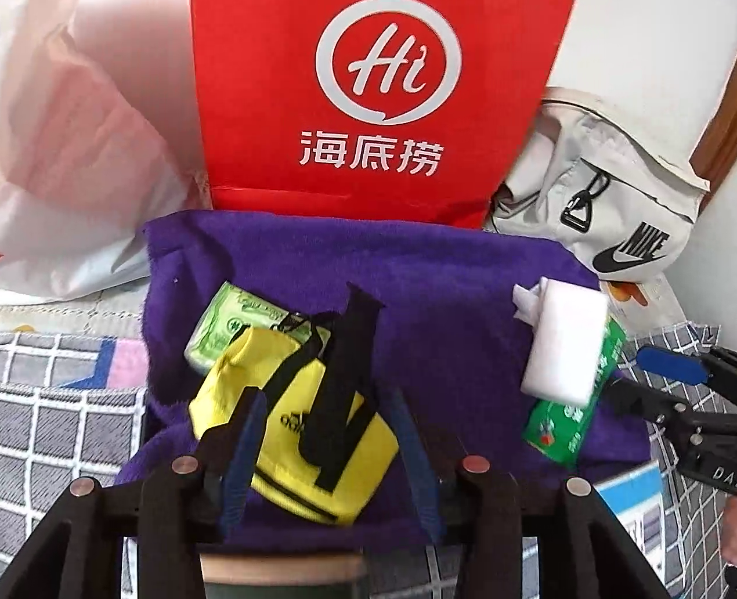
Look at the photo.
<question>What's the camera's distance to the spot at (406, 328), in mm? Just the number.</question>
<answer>254</answer>
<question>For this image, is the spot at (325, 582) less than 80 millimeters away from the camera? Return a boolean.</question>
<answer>False</answer>
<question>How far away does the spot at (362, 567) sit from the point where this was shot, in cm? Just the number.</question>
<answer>11.6</answer>
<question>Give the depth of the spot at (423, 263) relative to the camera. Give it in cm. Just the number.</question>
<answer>28.5</answer>
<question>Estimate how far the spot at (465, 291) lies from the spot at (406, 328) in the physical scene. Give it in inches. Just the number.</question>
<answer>2.6</answer>
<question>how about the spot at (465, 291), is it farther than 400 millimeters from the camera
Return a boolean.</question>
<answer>False</answer>
